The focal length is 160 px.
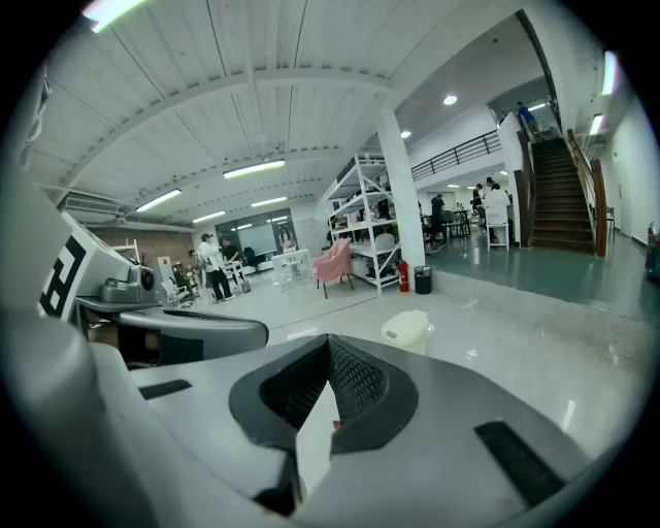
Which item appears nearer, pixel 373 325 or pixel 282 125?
pixel 373 325

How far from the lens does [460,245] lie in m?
2.60

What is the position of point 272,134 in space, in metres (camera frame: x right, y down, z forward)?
(-0.962, -2.088, 2.073)

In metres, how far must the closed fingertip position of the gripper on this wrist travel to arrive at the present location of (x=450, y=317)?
1.72

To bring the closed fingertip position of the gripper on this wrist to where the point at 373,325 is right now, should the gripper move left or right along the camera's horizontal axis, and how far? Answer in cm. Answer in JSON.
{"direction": "right", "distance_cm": 44.5}

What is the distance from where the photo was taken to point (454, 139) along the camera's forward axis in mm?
4692

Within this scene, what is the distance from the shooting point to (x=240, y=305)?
2.81 m

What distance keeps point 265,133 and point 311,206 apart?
3.44m

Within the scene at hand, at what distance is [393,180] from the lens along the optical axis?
1.92 meters

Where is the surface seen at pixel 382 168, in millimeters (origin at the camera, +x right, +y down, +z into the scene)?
(779, -1408, 2116)

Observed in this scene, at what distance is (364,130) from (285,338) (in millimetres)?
3554

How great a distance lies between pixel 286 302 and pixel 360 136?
3461 mm

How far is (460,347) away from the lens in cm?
89.2

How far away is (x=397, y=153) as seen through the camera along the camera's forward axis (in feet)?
5.80

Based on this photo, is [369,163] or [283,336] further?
[369,163]

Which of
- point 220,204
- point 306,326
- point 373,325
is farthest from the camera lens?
point 220,204

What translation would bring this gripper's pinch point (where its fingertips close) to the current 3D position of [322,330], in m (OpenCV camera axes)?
(-0.087, 0.698, 1.486)

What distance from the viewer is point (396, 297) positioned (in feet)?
6.42

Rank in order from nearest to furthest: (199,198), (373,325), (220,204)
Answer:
(373,325), (199,198), (220,204)

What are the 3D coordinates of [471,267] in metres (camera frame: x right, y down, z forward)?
(1.745, 0.085, 1.546)

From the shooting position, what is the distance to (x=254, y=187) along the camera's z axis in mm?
4073

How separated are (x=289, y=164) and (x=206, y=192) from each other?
2.34 meters

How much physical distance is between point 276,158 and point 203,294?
182.97 inches

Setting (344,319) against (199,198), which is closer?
(344,319)

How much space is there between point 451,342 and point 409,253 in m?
1.26

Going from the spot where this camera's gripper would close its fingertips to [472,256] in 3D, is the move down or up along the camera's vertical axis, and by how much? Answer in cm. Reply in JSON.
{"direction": "up", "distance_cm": 12.1}

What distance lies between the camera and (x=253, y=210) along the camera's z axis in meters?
4.97
